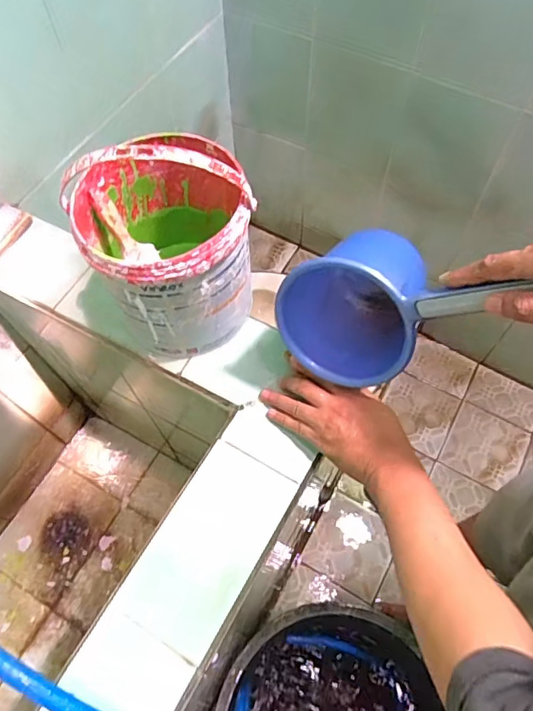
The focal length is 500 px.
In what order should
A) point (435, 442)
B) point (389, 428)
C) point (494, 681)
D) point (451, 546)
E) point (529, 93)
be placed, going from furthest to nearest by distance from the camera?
1. point (435, 442)
2. point (529, 93)
3. point (389, 428)
4. point (451, 546)
5. point (494, 681)

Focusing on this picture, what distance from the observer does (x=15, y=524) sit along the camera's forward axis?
1186 millimetres

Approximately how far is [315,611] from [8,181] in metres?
0.856

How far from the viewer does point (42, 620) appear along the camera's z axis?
1.100 m

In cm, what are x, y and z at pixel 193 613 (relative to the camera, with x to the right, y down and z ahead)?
(-7.6, 26.5, 51.8)

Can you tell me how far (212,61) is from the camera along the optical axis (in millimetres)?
1093

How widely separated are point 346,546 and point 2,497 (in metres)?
0.832

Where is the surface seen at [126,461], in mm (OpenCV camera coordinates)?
(-350, 265, 1253)

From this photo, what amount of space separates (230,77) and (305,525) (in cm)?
109.7

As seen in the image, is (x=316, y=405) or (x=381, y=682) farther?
(x=381, y=682)

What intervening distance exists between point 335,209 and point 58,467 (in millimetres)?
964

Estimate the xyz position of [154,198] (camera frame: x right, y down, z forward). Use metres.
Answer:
(-0.140, -0.196, 0.631)

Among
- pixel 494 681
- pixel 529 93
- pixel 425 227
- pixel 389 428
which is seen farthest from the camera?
pixel 425 227

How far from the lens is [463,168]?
3.378ft

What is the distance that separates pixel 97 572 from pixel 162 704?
74.4 centimetres

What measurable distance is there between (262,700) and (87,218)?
2.942 ft

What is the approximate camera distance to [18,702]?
1.074 meters

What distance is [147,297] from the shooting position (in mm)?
523

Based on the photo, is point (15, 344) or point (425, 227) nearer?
point (15, 344)

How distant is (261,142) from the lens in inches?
50.47

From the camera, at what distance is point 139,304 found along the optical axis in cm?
53.5

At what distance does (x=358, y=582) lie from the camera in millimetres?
1252

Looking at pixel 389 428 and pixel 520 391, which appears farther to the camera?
pixel 520 391
